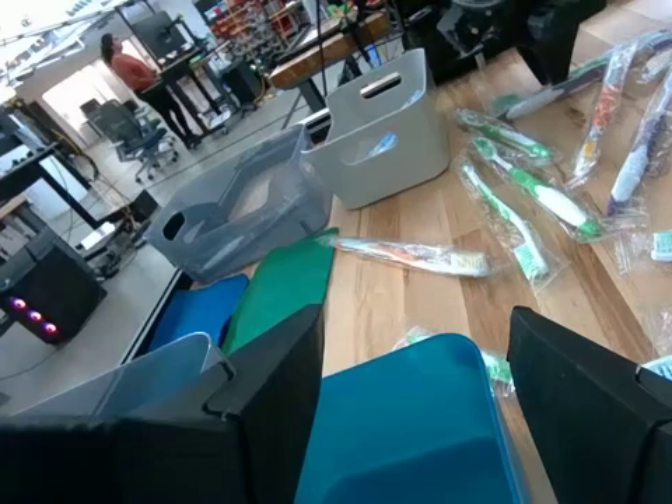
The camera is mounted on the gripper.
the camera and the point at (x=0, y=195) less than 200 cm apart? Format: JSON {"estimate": false}
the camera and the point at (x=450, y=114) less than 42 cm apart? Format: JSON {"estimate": false}
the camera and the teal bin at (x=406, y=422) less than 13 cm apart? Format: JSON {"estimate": false}
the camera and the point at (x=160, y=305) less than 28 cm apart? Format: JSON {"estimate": false}
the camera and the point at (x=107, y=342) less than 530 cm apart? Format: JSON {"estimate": true}
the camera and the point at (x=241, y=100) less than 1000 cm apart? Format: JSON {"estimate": true}
